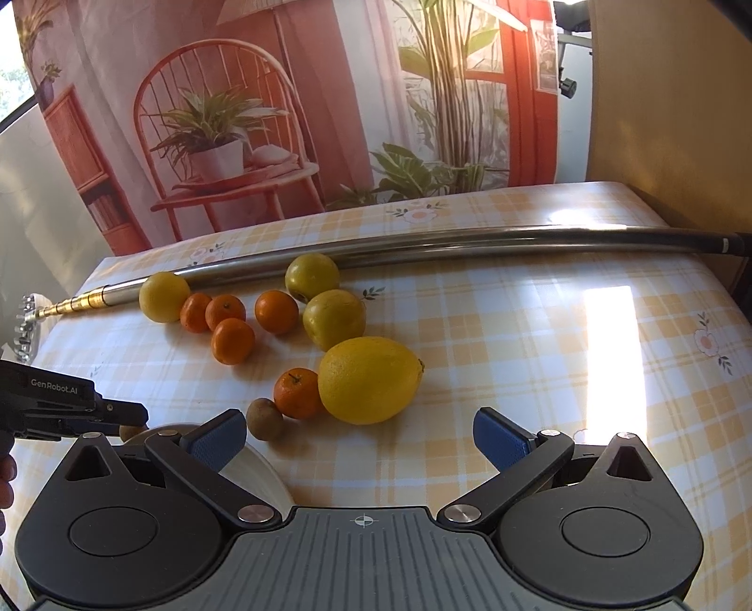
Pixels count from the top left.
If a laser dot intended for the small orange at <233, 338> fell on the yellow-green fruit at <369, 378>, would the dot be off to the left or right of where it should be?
Right
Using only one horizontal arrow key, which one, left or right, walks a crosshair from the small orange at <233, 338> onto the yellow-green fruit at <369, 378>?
Right
